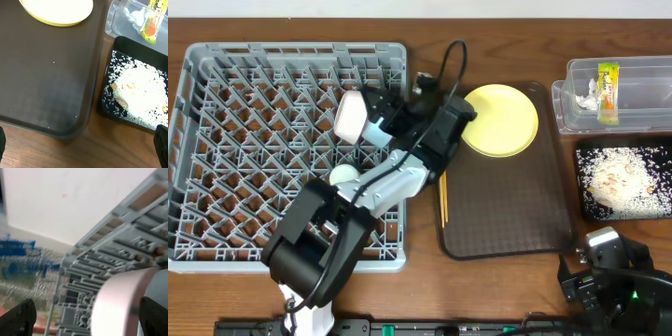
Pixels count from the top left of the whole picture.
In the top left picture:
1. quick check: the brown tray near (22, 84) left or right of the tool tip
left
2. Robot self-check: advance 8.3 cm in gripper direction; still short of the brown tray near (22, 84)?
Yes.
